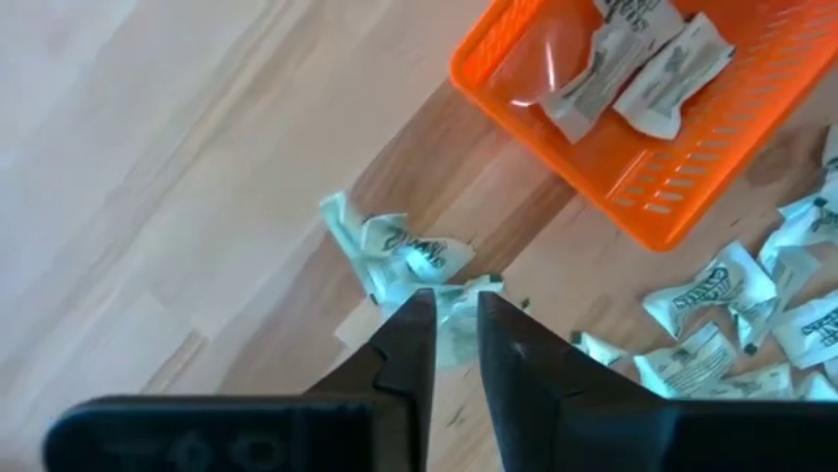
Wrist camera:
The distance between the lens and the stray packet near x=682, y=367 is 22 cm.
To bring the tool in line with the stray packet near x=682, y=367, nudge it right.
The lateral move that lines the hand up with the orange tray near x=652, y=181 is 10 cm to the right.
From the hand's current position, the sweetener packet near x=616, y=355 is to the right.
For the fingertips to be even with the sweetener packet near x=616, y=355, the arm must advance 9 cm.
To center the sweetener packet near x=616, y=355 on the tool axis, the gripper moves 9 cm to the right and 8 cm down.
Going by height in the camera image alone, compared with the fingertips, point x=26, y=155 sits higher.
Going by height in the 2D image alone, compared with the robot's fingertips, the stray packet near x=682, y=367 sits lower.
